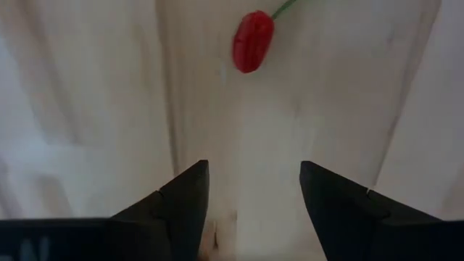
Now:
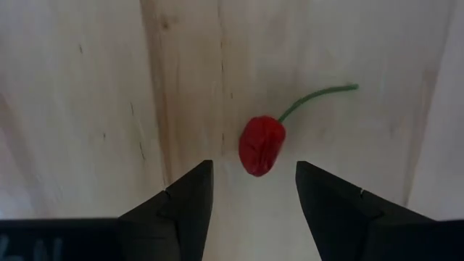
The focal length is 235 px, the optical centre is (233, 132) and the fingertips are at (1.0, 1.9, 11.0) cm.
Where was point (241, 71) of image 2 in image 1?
out of view
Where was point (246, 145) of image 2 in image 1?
[236, 42]
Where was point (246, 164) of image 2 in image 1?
[235, 61]
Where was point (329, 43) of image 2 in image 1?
out of view
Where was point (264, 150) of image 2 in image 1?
[250, 41]
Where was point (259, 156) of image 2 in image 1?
[245, 46]
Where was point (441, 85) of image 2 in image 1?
out of view
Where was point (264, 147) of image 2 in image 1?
[250, 38]
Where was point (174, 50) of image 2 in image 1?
out of view
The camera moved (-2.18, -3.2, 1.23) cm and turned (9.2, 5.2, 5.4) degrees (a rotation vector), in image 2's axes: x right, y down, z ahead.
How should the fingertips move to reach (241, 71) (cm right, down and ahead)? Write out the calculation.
Match in image 1: out of view, so can't triangulate
Estimated depth ≈ 11.4 cm
Right of the camera = (x − centre x) × depth / focal length = (241 − 233) × 11.4 / 235 = 0.4 cm
Down from the camera = (y − centre y) × depth / focal length = (71 − 132) × 11.4 / 235 = -3.0 cm
Offset = (right, down, depth) − fingertips = (0.4, -3.0, 11.4) − (1.0, 1.9, 11.0) = (-0.6, -4.9, 0.4) cm
Would closing now pinch that exact spot? no
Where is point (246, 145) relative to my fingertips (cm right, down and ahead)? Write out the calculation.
Match in image 1: (236, 42)
Lens distortion: small
With the camera's turn undone = (236, 42) rotated by (-9.2, -5.2, -5.4) degrees = (209, 84)
Disparity in y = 84 − 145 = -61 px
Pixels from centre = 84 − 132 = -48 px
Depth = (focal length × move down − pixels from centre × move ahead) / disparity = (235 × (-3.2) − (-48) × 1.23) / (-61) = (-752 − (-59.04)) / (-61) = -692.96 / (-61) = 11.4 cm
Right of the camera = (x − centre x) × depth / focal length = (246 − 233) × 11.4 / 235 = 0.6 cm
Down from the camera = (y − centre y) × depth / focal length = (145 − 132) × 11.4 / 235 = 0.6 cm
Offset = (right, down, depth) − fingertips = (0.6, 0.6, 11.4) − (1.0, 1.9, 11.0) = (-0.4, -1.3, 0.4) cm
Would closing now pinch that exact spot? maybe
